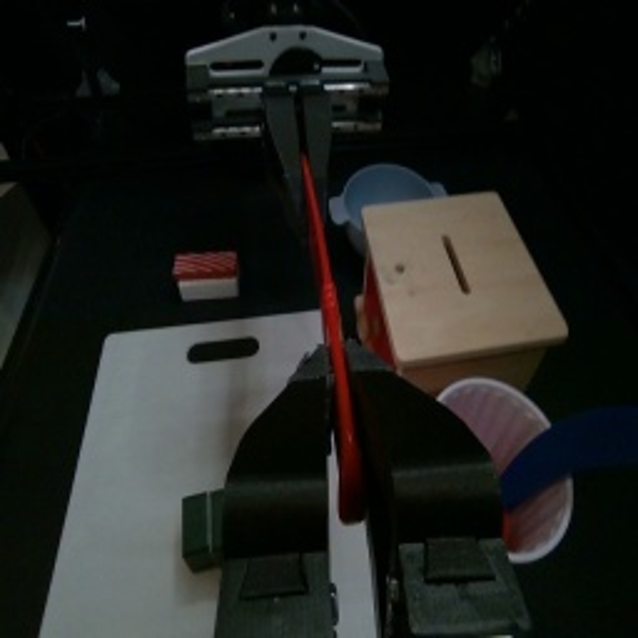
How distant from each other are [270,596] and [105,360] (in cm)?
42.5

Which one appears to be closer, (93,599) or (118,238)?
(93,599)

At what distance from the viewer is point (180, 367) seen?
423 millimetres

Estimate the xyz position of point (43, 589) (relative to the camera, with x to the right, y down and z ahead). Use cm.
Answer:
(-22.6, 16.5, 31.4)

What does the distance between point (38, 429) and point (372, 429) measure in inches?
16.50

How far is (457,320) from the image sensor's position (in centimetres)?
29.0

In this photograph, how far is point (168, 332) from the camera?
446mm

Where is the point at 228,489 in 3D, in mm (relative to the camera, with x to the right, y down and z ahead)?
(-17, 24, 72)

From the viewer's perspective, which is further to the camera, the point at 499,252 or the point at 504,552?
the point at 499,252

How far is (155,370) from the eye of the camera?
0.42 m

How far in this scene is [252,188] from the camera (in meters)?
0.58

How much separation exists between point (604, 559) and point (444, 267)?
0.785 ft

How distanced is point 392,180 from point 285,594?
1.637ft

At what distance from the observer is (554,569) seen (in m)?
0.33

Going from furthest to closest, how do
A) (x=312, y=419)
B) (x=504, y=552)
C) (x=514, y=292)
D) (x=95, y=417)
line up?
(x=95, y=417) → (x=514, y=292) → (x=312, y=419) → (x=504, y=552)

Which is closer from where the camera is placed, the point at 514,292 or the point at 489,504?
the point at 489,504

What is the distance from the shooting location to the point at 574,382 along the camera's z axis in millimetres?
426

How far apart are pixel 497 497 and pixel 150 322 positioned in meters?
0.45

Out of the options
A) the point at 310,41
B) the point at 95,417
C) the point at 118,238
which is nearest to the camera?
the point at 310,41

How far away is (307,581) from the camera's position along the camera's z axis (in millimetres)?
69

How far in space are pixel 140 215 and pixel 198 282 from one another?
0.525 ft

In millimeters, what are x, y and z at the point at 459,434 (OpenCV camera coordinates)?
(29, 18, 82)

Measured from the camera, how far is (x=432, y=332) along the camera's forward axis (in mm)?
284
